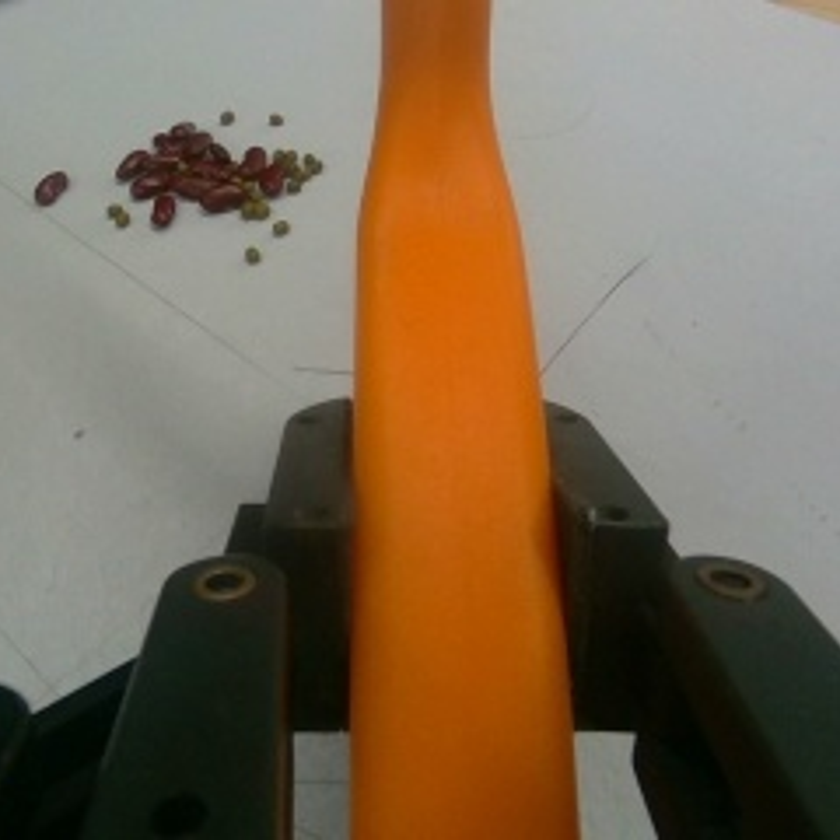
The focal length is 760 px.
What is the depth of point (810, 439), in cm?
20.2
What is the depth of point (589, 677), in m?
0.079
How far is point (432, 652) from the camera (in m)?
0.076
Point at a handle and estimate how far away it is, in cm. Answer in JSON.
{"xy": [446, 316], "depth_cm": 9.7}
